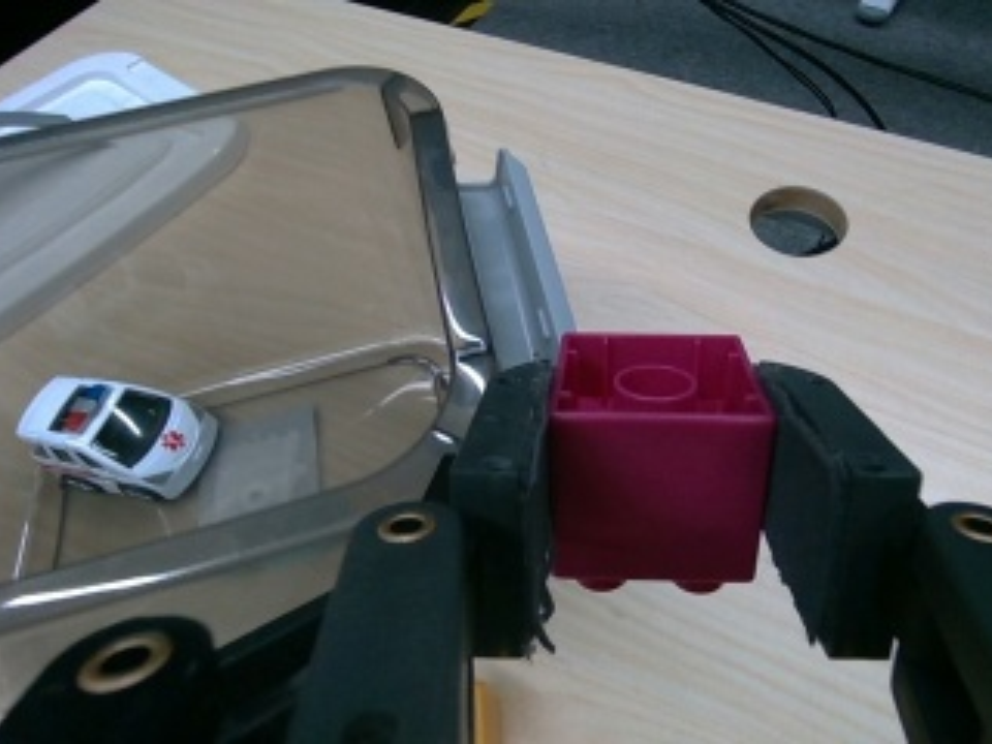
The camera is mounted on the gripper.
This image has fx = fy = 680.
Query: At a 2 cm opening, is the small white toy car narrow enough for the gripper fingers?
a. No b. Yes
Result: a
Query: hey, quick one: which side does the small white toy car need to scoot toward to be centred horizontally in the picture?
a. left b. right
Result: b
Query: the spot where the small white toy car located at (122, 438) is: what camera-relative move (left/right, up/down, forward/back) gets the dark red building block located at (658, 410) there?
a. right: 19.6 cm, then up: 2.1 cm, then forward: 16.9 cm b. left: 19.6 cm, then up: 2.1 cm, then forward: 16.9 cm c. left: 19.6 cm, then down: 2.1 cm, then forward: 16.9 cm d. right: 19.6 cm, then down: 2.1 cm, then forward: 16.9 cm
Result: c
